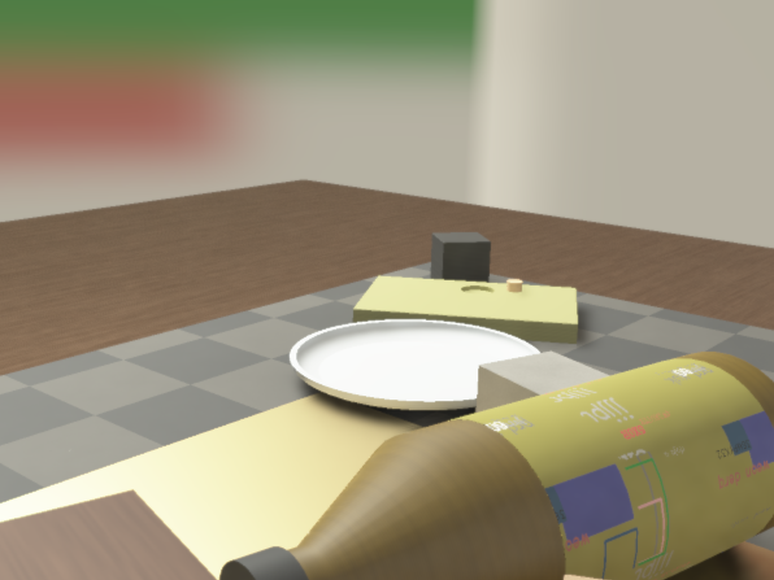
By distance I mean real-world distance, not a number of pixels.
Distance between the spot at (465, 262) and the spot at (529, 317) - 12.0 centimetres
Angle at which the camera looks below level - 15°
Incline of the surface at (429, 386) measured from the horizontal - 0°
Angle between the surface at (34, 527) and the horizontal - 0°
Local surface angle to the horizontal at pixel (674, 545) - 83°
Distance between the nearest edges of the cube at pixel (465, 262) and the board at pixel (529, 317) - 2.0 centimetres
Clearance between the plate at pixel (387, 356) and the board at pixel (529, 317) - 1.3 centimetres
